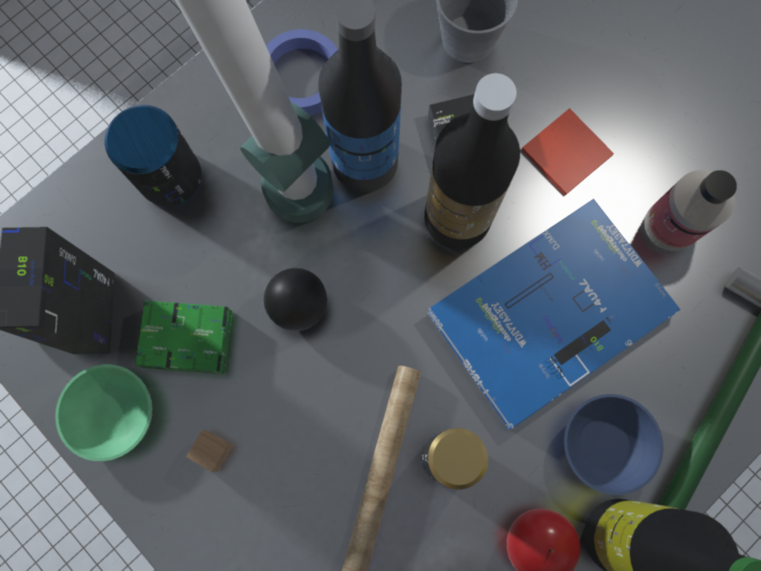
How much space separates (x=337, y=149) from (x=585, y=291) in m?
0.302

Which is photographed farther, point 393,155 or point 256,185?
point 256,185

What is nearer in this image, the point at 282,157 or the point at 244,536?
the point at 282,157

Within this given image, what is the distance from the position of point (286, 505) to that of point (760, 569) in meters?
0.457

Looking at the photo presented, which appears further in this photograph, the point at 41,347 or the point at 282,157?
the point at 41,347

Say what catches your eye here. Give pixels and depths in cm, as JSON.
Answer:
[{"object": "cube", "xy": [209, 450], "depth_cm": 77.4}, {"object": "bowl", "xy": [103, 413], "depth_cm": 81.0}]

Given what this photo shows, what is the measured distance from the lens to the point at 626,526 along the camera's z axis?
66.5 centimetres

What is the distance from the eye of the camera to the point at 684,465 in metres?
0.779

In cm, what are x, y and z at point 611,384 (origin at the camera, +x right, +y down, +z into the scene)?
(24.8, 10.5, 81.8)

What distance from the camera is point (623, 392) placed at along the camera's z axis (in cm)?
81.6

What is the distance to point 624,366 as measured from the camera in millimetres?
822

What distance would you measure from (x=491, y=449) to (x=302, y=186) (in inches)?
13.35

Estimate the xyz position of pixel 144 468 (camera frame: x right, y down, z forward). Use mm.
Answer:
(-247, 191, 801)

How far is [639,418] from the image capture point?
0.788 meters

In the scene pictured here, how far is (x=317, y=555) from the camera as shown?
78.1 centimetres

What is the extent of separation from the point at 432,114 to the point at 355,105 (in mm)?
206

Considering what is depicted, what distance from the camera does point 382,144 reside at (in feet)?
2.454

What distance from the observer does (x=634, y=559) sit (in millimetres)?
626
